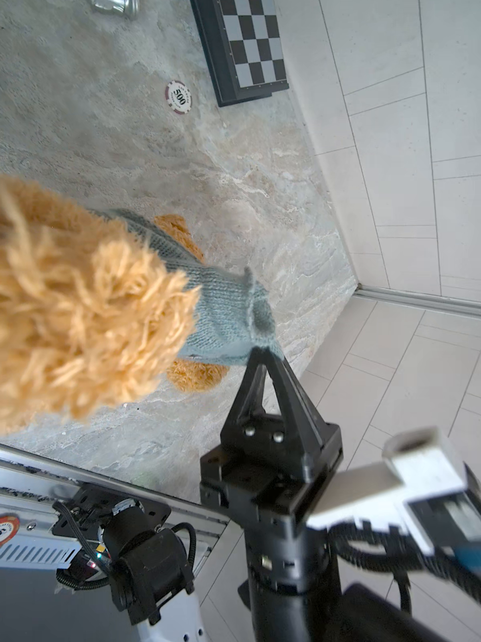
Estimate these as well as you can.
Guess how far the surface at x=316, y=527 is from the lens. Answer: 177 millimeters
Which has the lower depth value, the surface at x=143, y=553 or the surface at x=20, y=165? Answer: the surface at x=20, y=165
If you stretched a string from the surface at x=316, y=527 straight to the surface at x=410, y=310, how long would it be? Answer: 779 millimeters
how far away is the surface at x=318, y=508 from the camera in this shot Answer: 180 millimeters
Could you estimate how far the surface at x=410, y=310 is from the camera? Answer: 812 millimeters
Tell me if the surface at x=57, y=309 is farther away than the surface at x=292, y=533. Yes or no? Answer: no
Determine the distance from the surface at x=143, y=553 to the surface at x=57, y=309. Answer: 455 millimeters
